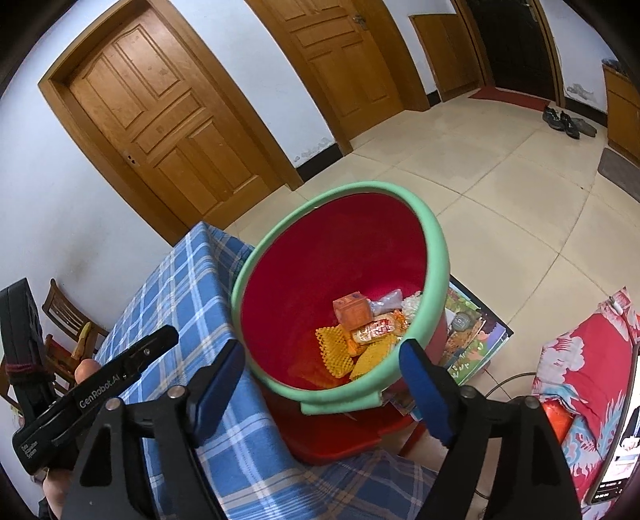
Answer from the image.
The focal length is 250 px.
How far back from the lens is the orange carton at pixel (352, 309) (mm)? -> Along the camera's viewing axis, the orange carton at pixel (352, 309) is 391 mm out.
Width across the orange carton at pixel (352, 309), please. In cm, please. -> The physical width of the orange carton at pixel (352, 309) comes out to 5.6 cm.
